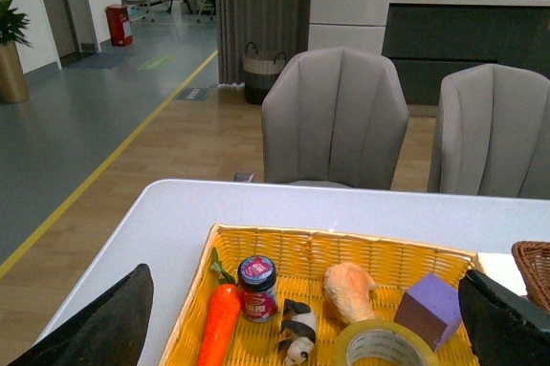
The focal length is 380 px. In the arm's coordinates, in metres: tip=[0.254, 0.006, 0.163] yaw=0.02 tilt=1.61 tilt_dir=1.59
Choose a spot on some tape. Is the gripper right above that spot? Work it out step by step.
Tape: pixel (385, 340)
Spot straight below the gripper: below the picture
Error right in the picture ≈ 0.132 m
Error up in the picture ≈ 0.222 m
Picture right, in the arm's axes = (cos(yaw), sin(yaw)) = (cos(0.02), sin(0.02)) = (1.000, 0.020)
Picture up, in the arm's axes = (-sin(yaw), cos(yaw)) = (-0.020, 1.000)
Move = error right × picture right + error up × picture up = 0.132 × (1.000, 0.020) + 0.222 × (-0.020, 1.000) = (0.128, 0.225) m
Goal = tip + move = (0.254, 0.006) + (0.128, 0.225) = (0.382, 0.231) m
Length of the move = √(0.128² + 0.225²) = 0.259 m
Lined up (within 0.02 m)? 0.259 ≥ 0.02, so no
